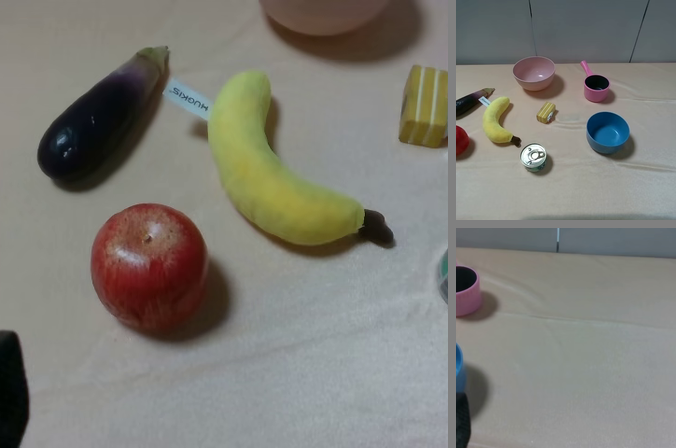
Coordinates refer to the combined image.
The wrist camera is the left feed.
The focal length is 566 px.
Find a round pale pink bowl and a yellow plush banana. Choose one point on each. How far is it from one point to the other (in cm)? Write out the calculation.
Round pale pink bowl: pixel (321, 14), depth ≈ 48.8 cm
Yellow plush banana: pixel (266, 183), depth ≈ 38.8 cm
Difference in the image plane ≈ 16.0 cm
Depth difference = 48.8 - 38.8 = 10.0 cm
Straight-line distance = √(difference in the image plane² + depth difference²) = √(16.0² + 10.0²) = 18.9 cm
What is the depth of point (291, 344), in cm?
37.5
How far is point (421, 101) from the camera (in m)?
0.46
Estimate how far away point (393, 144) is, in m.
0.47
